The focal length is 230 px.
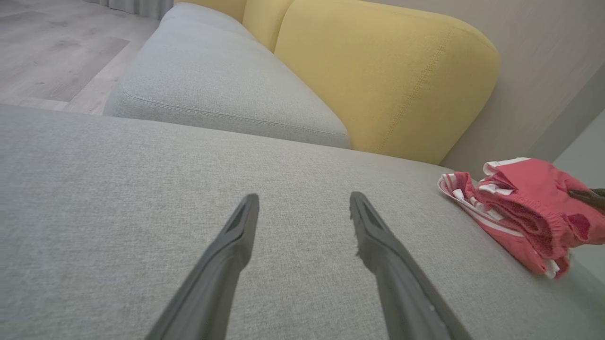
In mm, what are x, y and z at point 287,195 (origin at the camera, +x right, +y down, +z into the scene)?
(-15, 15, 235)

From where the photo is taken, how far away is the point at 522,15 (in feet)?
1.929

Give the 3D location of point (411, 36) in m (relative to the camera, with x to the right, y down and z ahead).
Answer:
(0.266, -0.352, 0.551)

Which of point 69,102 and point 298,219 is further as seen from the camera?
point 69,102

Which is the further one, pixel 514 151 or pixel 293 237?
pixel 514 151

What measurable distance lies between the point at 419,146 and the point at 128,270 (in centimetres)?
68.6

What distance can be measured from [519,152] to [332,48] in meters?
0.655

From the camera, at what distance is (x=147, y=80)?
1.410 feet

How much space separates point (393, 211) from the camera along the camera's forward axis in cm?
27.6

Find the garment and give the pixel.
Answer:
(520, 212)

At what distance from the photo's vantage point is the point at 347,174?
0.321 meters

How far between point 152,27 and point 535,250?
3.183 meters

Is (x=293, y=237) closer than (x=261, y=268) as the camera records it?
No

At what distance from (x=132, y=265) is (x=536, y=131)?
83.3 cm

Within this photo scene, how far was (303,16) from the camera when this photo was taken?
1069mm

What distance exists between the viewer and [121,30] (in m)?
1.863

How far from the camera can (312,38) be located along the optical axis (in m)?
0.963

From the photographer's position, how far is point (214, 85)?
494 millimetres
